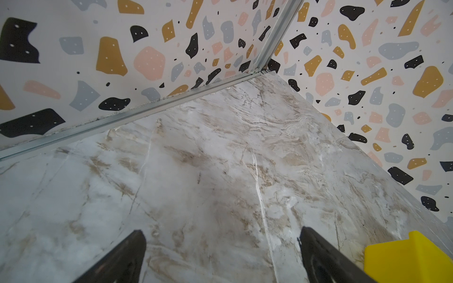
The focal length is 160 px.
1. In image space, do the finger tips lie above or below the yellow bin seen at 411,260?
In the picture, the finger tips are above the yellow bin seen at 411,260.
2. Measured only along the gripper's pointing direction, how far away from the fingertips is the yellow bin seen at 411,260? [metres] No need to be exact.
Close to 0.05 metres.
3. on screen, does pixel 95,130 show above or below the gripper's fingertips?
In the frame, pixel 95,130 is above the gripper's fingertips.
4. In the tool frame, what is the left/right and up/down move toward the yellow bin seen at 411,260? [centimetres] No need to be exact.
It's 24 centimetres to the right and 12 centimetres down.
